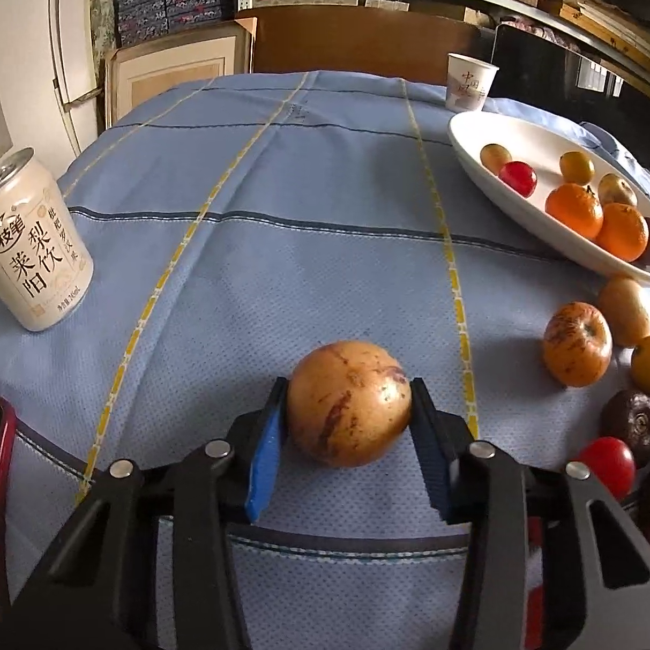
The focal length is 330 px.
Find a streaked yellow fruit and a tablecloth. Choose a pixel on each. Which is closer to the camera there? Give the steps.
Streaked yellow fruit: at (350, 402), depth ≈ 9.6 cm
Tablecloth: at (300, 254), depth ≈ 18.0 cm
Compare the depths: 9.6 < 18.0
Closer: streaked yellow fruit
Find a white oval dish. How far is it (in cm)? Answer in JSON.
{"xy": [467, 136], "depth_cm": 25.3}
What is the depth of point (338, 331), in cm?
15.1
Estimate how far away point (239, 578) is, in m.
0.081
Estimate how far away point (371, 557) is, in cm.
9.1
